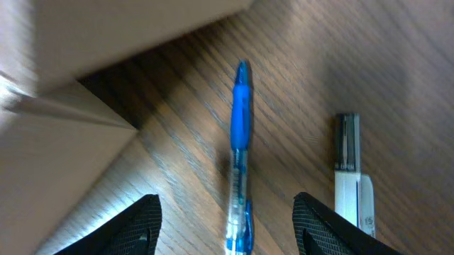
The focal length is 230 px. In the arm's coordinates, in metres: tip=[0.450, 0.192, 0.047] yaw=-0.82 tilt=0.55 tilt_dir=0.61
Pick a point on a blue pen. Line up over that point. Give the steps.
Blue pen: pixel (240, 233)
Going straight down, the gripper lands at: (217, 189)
Offset right in the image ≈ 0.014 m
Offset up in the image ≈ -0.025 m
Image right, in the arm's axes = (cos(yaw), sin(yaw)) = (cos(-0.82), sin(-0.82)) = (0.682, -0.731)
Image up, in the arm's axes = (-sin(yaw), cos(yaw)) = (0.731, 0.682)
Move = offset right × image right + offset up × image up = 0.014 × (0.682, -0.731) + (-0.025) × (0.731, 0.682) = (-0.009, -0.027) m
New position = tip + move = (0.450, 0.192) + (-0.009, -0.027) = (0.441, 0.165) m
Length of the move = √((-0.009)² + (-0.027)²) = 0.028 m
Lined up to begin with (within 0.02 m)? 0.028 ≥ 0.02, so no
